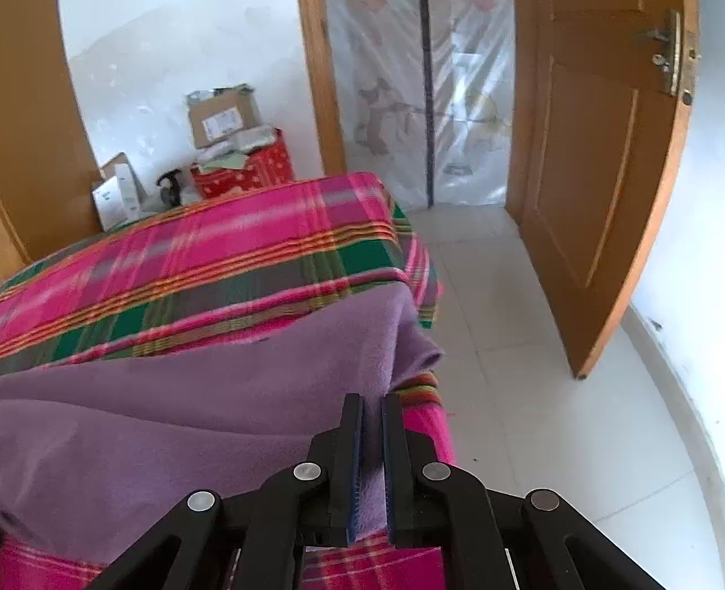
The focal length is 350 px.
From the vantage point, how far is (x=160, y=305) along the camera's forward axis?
0.24 metres

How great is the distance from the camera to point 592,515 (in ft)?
1.94

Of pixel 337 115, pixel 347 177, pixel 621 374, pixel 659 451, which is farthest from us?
pixel 337 115

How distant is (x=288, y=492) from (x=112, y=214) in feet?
4.75

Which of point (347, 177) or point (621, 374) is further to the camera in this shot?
point (621, 374)

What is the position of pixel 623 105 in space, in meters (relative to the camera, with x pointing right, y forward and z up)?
(0.587, 0.530, 0.447)

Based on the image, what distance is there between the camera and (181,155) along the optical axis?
1.12 metres

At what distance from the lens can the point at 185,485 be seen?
0.12m

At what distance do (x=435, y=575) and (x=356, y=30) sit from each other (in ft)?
5.11

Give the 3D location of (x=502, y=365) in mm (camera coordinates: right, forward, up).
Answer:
(428, 983, -211)

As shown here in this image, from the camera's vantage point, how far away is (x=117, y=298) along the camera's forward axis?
260 millimetres

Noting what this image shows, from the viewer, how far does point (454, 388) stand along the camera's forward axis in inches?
37.26

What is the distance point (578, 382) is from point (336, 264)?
97.3 centimetres

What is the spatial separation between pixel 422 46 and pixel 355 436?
1.54m

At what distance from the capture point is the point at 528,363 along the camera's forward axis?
97.0cm

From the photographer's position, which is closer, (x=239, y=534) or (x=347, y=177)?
(x=239, y=534)

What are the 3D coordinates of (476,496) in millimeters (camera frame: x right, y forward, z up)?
(27, 69, -48)

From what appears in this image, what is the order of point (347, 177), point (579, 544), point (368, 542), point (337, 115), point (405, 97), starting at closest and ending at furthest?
point (579, 544) → point (368, 542) → point (347, 177) → point (337, 115) → point (405, 97)

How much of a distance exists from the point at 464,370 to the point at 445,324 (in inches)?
7.60

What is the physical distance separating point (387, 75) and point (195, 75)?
2.519 feet

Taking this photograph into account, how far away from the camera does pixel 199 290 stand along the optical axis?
24.9 centimetres

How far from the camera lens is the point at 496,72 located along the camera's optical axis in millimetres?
1226

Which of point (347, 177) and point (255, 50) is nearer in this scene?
point (347, 177)
